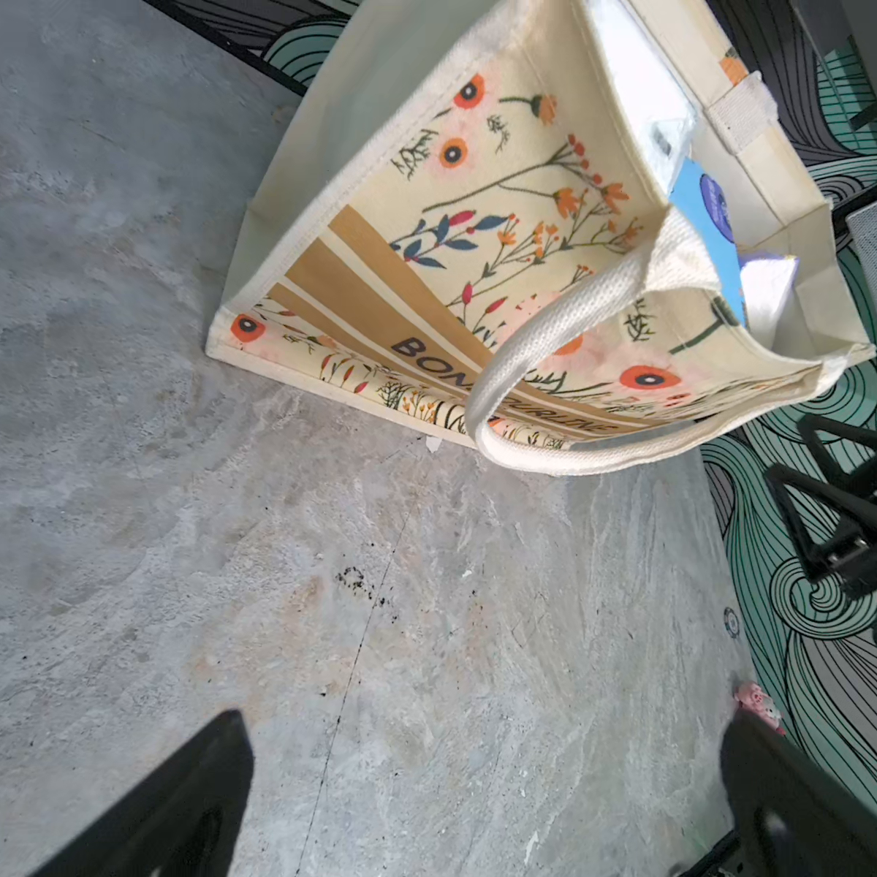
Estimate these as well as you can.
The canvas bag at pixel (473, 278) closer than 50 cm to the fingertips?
Yes.

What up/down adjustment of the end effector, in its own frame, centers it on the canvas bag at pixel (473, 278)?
4.7 cm up.

